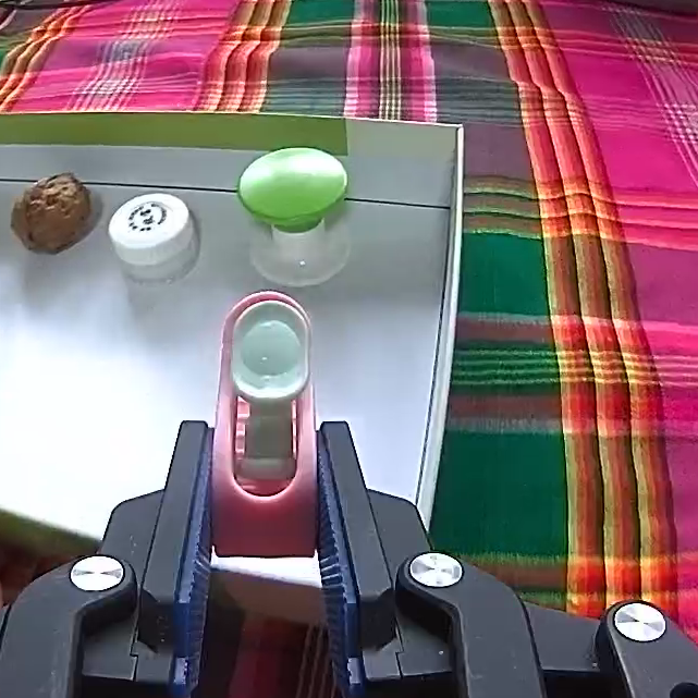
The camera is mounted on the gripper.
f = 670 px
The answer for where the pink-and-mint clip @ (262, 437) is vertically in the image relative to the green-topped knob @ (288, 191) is down.
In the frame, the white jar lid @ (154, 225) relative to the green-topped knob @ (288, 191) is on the left.
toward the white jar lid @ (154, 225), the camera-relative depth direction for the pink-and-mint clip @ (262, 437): farther
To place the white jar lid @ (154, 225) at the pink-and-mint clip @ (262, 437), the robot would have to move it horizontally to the right in the image.
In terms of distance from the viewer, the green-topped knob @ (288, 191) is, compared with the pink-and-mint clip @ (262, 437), farther.
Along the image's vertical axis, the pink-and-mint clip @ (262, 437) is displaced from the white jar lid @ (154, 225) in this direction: down.
